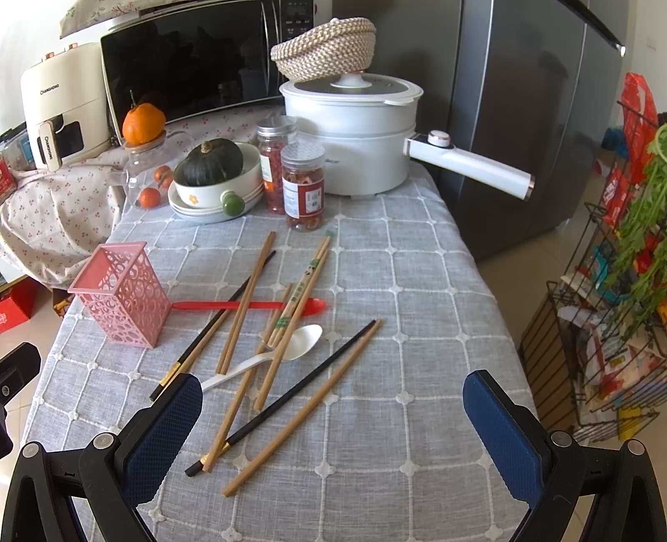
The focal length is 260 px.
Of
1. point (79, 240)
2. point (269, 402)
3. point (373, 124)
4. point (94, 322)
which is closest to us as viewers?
point (269, 402)

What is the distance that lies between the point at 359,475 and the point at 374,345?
13.8cm

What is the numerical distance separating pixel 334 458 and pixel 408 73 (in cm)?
72.8

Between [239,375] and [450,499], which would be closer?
[450,499]

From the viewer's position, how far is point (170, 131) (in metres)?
0.548

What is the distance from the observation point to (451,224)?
18.30 inches

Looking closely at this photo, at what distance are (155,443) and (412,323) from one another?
0.300 m

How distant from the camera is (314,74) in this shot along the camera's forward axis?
15.42 inches

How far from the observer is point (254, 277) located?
367 millimetres

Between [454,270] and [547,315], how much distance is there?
0.308 metres

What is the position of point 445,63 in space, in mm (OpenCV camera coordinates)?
(221, -431, 466)

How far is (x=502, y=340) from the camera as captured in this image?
0.312 metres

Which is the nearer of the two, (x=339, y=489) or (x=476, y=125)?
(x=339, y=489)

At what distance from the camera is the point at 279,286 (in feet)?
1.230

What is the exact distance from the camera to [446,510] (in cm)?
18.8

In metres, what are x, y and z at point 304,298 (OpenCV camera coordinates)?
(-0.035, 0.021, 0.345)

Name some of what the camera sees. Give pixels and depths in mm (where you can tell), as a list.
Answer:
- wire rack (604, 333)
- white pot (354, 129): 404 mm
- white spoon (302, 342): 311 mm
- pink perforated utensil holder (122, 302): 246 mm
- red spoon (249, 305): 340 mm

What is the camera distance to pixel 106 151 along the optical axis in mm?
531
